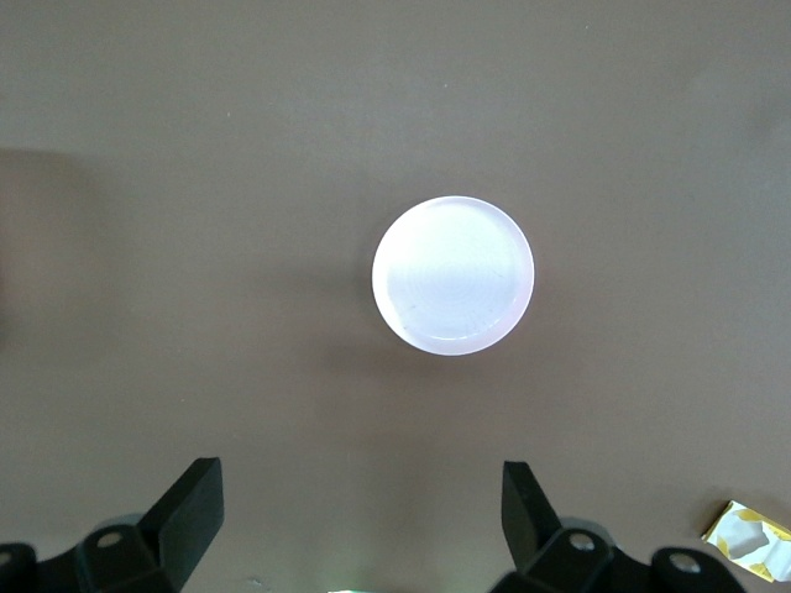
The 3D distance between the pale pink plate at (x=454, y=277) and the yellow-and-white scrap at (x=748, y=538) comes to 20.9 inches.
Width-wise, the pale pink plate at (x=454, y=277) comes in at 7.4 inches.
